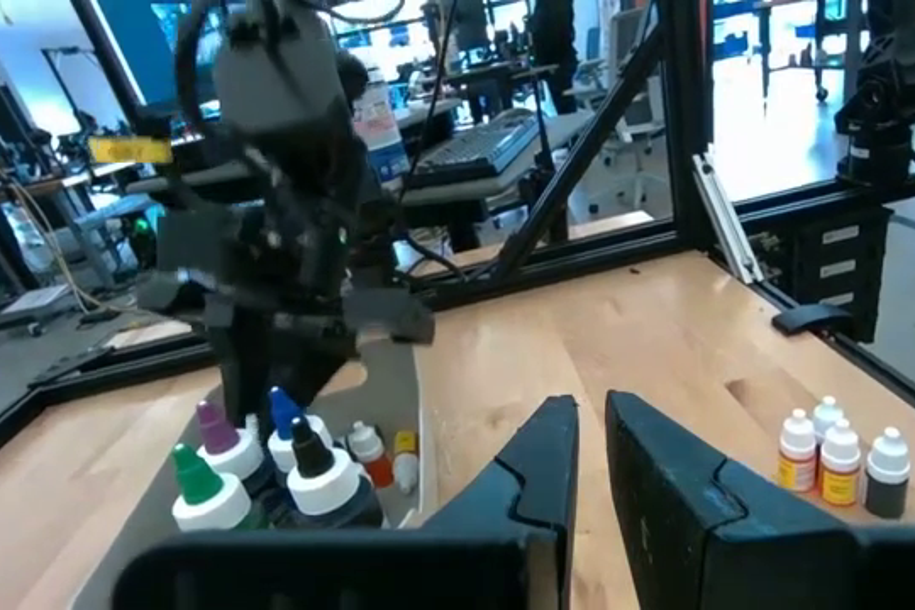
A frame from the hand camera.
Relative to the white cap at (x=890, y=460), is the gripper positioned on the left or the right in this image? left
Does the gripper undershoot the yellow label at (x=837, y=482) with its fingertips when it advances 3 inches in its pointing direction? yes
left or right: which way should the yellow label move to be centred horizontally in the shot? left
